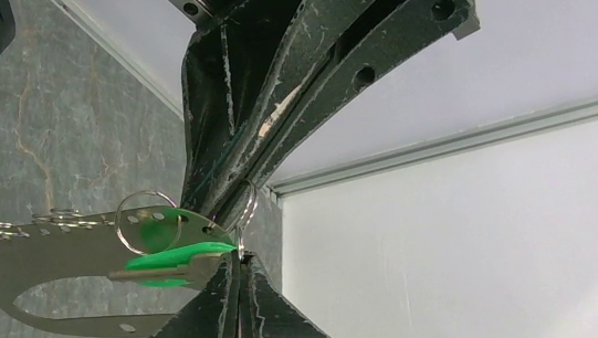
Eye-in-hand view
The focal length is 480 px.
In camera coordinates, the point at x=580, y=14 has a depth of 72.9 centimeters.
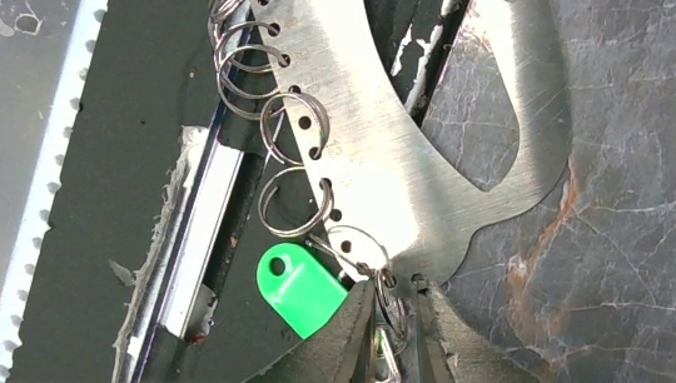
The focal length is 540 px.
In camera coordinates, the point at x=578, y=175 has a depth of 14.6 centimeters.
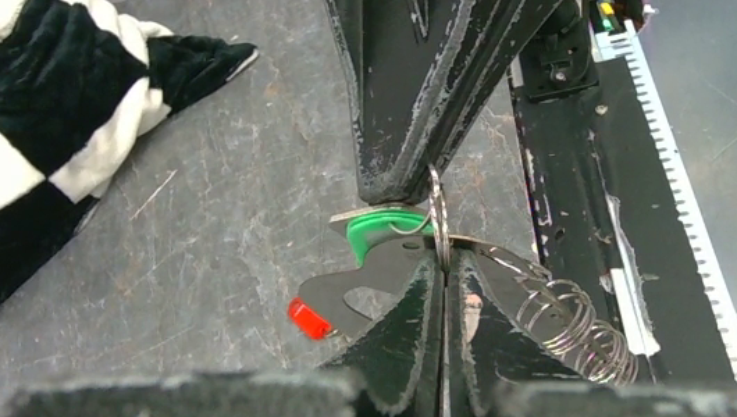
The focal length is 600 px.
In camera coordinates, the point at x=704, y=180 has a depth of 45.8 centimeters.
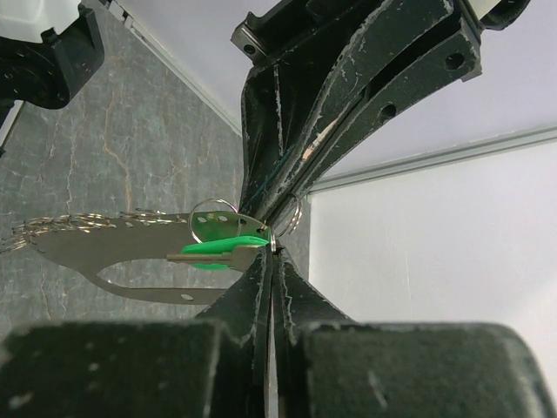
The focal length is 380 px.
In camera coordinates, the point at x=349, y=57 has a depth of 14.6 centimeters.
